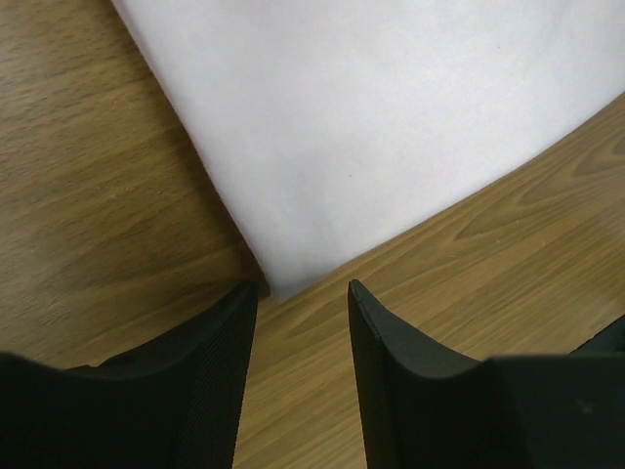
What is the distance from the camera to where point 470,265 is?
21.1 cm

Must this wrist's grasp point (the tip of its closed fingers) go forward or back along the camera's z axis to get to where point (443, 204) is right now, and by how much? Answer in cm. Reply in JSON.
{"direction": "forward", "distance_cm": 2.9}

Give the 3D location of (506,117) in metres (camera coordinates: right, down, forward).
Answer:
(0.087, -0.056, 0.173)

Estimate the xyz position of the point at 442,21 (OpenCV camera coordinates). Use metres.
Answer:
(0.047, -0.080, 0.140)

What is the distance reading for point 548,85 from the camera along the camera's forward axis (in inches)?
7.00

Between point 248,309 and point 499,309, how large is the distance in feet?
0.61

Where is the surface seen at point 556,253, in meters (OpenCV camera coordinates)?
(0.159, 0.009, 0.250)

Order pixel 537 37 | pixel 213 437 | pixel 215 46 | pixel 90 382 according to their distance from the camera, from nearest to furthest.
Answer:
pixel 90 382
pixel 213 437
pixel 215 46
pixel 537 37

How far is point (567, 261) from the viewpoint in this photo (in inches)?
10.27

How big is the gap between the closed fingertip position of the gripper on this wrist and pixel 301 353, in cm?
4.7

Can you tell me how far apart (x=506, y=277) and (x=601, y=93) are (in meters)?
0.11

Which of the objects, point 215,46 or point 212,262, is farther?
point 212,262

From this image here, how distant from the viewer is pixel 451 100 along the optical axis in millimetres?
156

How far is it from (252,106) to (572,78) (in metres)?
0.16

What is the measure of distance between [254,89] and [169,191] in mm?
42

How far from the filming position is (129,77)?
106 millimetres

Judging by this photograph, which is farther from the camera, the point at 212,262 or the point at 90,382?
the point at 212,262

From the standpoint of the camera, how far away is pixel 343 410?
0.21 meters

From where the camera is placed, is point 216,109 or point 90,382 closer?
point 90,382

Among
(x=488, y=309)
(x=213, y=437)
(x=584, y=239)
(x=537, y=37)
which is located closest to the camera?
(x=213, y=437)

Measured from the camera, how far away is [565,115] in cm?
19.2

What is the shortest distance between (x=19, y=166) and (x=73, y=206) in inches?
0.65

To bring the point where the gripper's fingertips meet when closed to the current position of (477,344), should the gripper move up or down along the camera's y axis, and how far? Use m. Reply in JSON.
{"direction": "down", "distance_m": 0.051}

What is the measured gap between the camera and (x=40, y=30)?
9.3cm

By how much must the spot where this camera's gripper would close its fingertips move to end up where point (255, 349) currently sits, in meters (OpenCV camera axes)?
(-0.020, 0.029, 0.017)

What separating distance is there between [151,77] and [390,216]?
10.4 centimetres

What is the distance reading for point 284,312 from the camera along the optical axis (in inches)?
6.51
